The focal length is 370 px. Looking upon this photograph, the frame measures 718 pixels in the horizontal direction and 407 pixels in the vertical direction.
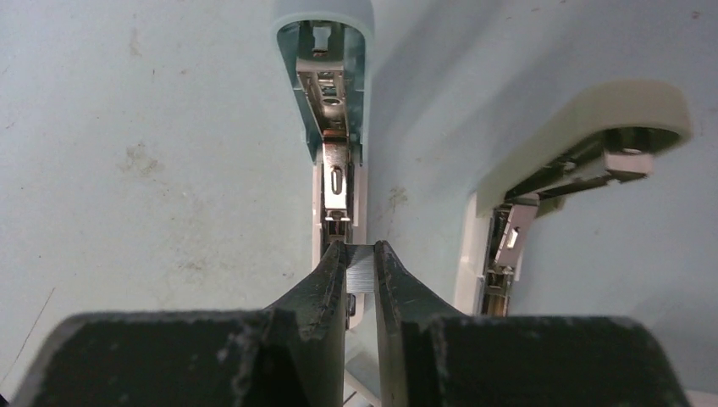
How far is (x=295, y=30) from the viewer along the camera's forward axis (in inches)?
3.82

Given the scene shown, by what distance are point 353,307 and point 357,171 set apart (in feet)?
0.258

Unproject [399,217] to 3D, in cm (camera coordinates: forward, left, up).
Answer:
(20.8, -2.1, -0.8)

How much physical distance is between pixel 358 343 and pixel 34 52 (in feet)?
0.809

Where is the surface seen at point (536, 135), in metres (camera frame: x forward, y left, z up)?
(0.129, -0.062, 0.024)

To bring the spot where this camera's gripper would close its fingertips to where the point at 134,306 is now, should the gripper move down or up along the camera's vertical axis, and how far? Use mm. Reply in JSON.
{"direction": "down", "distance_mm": 43}

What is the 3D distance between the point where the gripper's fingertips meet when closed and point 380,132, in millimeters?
80

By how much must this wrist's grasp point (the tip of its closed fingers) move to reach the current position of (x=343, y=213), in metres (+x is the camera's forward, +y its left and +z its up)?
(0.028, 0.008, 0.013)

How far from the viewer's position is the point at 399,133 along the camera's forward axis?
0.203 m

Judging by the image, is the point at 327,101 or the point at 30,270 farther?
the point at 30,270

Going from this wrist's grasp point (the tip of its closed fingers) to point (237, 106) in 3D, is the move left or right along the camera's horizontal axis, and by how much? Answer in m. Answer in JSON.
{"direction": "left", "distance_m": 0.069}

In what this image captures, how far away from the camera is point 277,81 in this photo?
0.201 m

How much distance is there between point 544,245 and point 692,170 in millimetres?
92

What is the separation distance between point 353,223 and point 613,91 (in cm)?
11.8

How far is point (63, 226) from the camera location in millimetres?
211

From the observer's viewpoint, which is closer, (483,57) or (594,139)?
(594,139)

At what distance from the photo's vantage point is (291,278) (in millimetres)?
212

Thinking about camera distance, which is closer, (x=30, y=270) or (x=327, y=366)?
(x=327, y=366)

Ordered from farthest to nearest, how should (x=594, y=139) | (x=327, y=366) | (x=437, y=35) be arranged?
(x=437, y=35) > (x=594, y=139) > (x=327, y=366)

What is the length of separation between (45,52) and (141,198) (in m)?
0.095

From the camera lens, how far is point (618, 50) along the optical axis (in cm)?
19.7

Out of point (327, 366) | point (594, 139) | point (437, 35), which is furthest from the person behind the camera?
point (437, 35)

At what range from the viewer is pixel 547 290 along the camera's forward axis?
0.211 meters

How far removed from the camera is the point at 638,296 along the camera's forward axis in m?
0.211

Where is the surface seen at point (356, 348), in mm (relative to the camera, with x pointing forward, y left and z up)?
(217, 3, -86)

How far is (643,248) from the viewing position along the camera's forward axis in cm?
20.8
